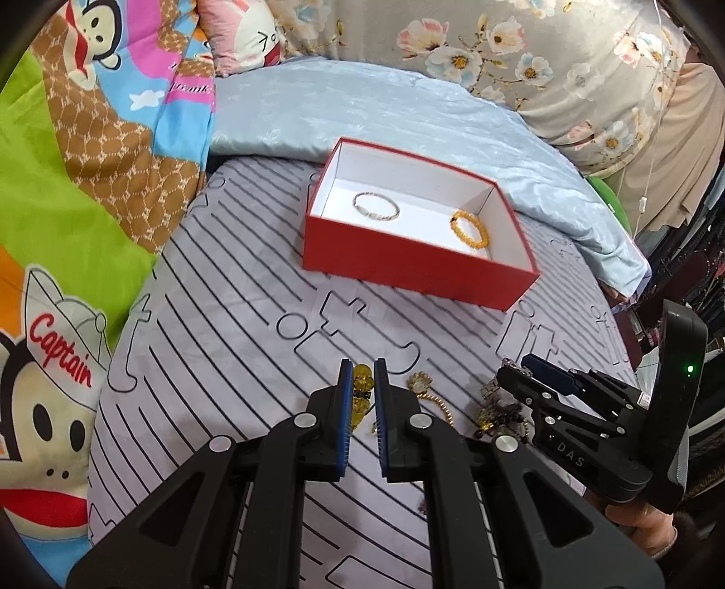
Q1. what depth is pixel (x=189, y=239) at
[cm] Answer in a sentence.
A1. Measured from the camera, pixel (x=189, y=239) is 24.8 centimetres away.

Q2. Based on this photo, what's the distance between pixel (x=256, y=324) and pixel (x=199, y=240)? [cm] Answer in a sentence.
A2. As the crow flies, pixel (x=256, y=324) to pixel (x=199, y=240) is 12.0 centimetres.

Q3. Which is closest to the camera between pixel (x=199, y=240) and pixel (x=202, y=350)? Answer in a sentence.
A3. For pixel (x=199, y=240) versus pixel (x=202, y=350), closer to the camera is pixel (x=202, y=350).

Q4. How far back from the lens is pixel (x=256, y=324)? [cm] Answer in a sentence.
A4. The camera is separated from pixel (x=256, y=324) by 21.6 centimetres.

Q5. Pixel (x=218, y=353) nearer to the lens than pixel (x=396, y=499)?
A5. Nope

